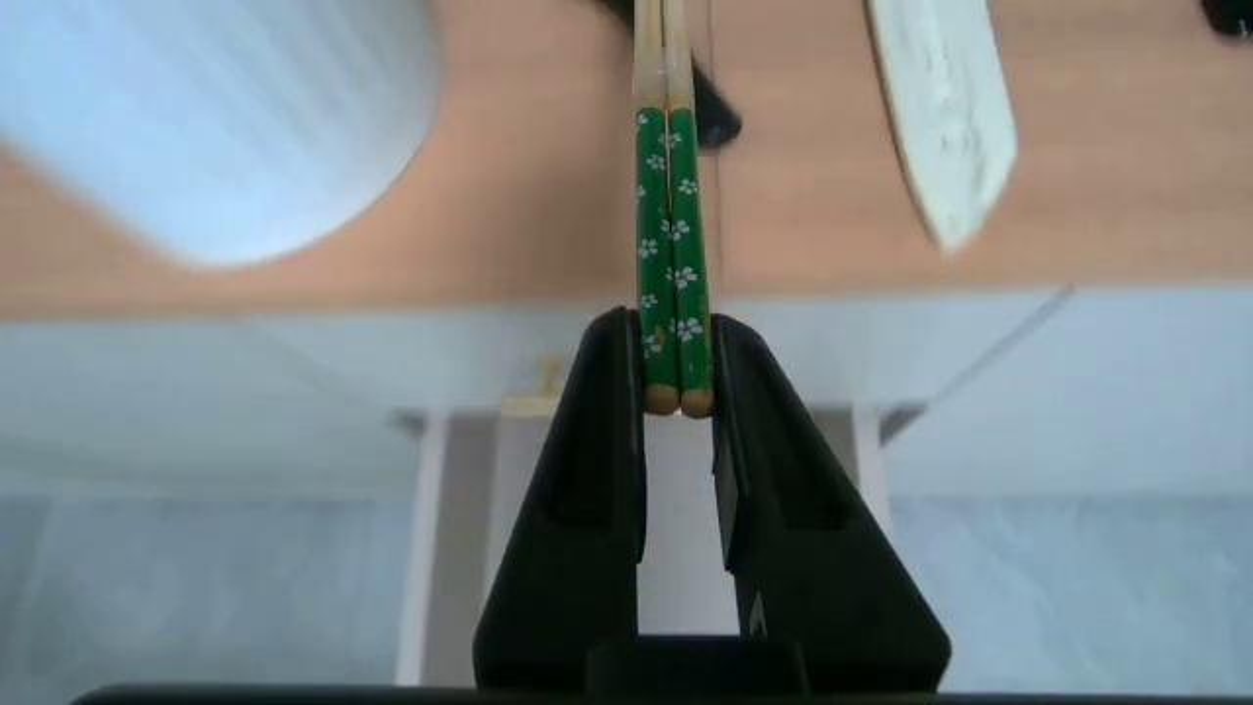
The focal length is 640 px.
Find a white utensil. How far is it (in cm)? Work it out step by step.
Location: (940, 110)
Endpoints: (894, 129), (1008, 104)
Apparent span = sqrt((1008 - 894)**2 + (129 - 104)**2) = 117 px
Physical span ~ 5.1 cm
Depth = focal length * physical span / apparent span = 640 * 5.1 / 117 = 27.9 cm
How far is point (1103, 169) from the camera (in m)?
0.282
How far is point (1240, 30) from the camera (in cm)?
30.3
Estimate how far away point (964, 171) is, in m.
0.276
